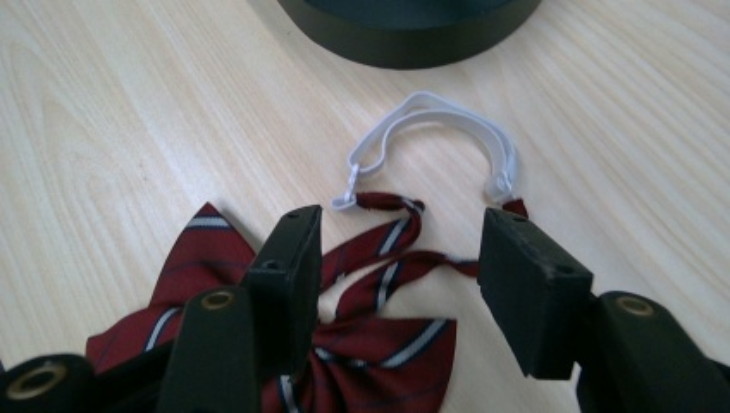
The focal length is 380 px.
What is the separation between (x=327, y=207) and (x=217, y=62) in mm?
96

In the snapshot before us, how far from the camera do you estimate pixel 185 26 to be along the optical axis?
19.7 centimetres

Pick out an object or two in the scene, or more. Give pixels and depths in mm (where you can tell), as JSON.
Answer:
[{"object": "dark red striped bow tie", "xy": [379, 353]}, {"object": "white elastic neck strap", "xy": [431, 117], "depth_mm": 173}]

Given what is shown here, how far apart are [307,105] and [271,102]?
0.72 inches

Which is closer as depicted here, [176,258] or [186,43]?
[176,258]

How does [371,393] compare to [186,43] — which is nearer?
[371,393]

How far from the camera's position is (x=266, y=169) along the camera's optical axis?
17.6 cm

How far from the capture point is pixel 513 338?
81 mm

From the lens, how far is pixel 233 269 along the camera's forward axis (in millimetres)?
152

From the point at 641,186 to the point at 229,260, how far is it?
178mm

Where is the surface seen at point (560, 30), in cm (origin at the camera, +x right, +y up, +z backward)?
(9.5, 8.6, -18.0)

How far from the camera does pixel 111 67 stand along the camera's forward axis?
0.194 m

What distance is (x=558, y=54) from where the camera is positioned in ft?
0.583

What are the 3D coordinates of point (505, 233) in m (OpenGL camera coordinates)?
(0.033, -0.006, -0.087)

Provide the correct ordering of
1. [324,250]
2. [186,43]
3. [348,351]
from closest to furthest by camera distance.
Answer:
[348,351] < [324,250] < [186,43]

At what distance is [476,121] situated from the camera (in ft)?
0.555

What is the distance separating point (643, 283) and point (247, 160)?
0.180m

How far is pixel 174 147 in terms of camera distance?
182mm
